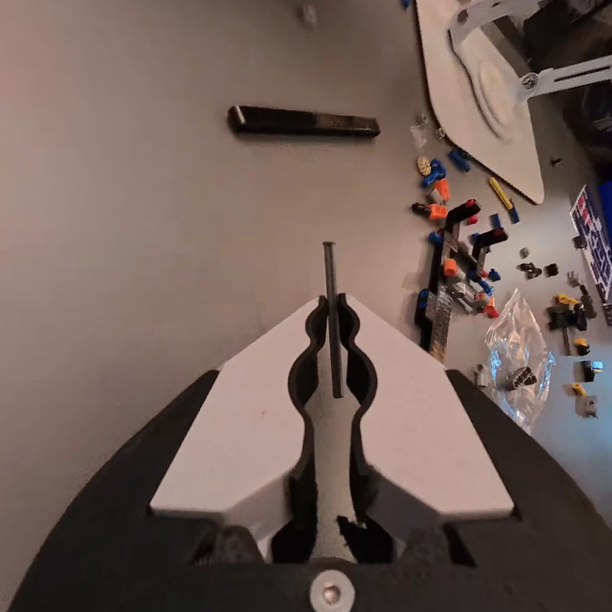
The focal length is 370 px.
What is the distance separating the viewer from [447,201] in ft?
0.905

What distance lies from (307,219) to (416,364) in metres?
0.109

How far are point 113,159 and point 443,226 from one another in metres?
0.211

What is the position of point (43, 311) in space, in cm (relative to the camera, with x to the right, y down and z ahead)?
(-7.3, 0.2, 11.1)

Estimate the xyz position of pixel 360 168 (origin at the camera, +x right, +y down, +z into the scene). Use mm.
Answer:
(33, -78, 220)

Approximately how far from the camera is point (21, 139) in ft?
0.395

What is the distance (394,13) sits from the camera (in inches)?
11.42

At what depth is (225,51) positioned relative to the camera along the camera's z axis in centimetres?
17.8

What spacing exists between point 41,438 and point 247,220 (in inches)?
4.11

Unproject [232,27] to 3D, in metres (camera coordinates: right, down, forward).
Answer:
(-0.032, -0.125, 0.184)

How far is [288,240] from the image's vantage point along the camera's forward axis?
0.568ft

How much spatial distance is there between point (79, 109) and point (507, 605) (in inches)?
6.60

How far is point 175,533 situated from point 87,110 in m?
0.135

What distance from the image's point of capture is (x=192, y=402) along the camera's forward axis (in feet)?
0.282

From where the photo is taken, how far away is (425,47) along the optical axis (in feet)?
0.985

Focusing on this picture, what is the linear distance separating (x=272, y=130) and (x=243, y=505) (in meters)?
0.162

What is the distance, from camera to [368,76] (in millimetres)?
247

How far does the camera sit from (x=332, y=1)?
0.789 feet

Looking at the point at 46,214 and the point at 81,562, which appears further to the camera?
the point at 46,214
